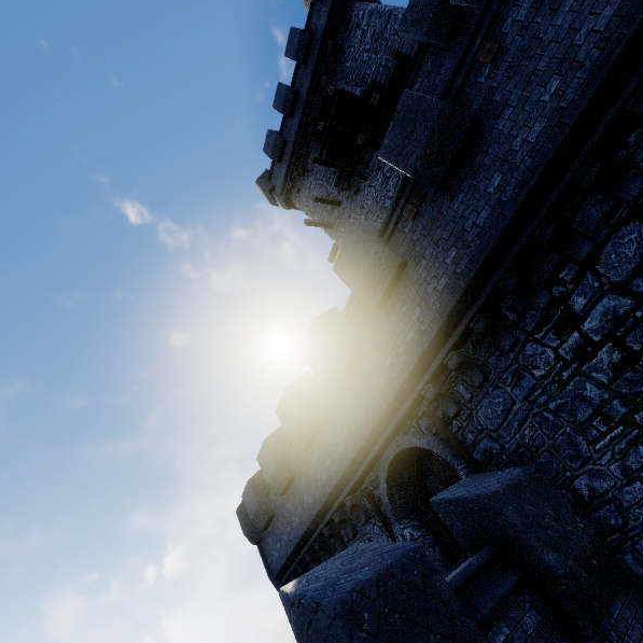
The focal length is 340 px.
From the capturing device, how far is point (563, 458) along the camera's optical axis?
19.5 ft

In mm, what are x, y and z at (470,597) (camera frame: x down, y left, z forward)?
(3500, -1897, 4320)

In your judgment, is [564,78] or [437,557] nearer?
[564,78]

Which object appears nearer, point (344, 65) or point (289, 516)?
point (289, 516)

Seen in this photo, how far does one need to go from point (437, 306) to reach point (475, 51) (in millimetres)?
4743

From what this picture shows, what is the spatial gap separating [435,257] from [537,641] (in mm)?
6123

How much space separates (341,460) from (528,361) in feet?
20.3

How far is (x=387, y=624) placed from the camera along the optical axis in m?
3.33

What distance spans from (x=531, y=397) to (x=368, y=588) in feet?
15.2

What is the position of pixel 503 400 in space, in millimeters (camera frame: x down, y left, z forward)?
(1568, -3635, 6762)

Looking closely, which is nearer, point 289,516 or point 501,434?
point 501,434

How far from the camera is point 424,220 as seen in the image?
7.44 meters

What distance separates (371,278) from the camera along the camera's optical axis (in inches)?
325

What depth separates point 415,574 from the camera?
3.78 m

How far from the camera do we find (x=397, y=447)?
9010 millimetres

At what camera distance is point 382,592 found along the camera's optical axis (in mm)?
3536

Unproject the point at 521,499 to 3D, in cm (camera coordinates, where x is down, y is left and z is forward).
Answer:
(270, -305, 515)

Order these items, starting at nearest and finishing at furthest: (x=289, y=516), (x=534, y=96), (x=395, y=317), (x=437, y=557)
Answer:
(x=534, y=96) < (x=395, y=317) < (x=437, y=557) < (x=289, y=516)

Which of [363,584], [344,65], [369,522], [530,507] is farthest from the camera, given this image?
[344,65]

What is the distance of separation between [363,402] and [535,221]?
5903 millimetres

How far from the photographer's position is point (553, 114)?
537 centimetres

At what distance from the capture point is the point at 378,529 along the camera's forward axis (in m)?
9.93

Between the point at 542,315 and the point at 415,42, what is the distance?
991cm
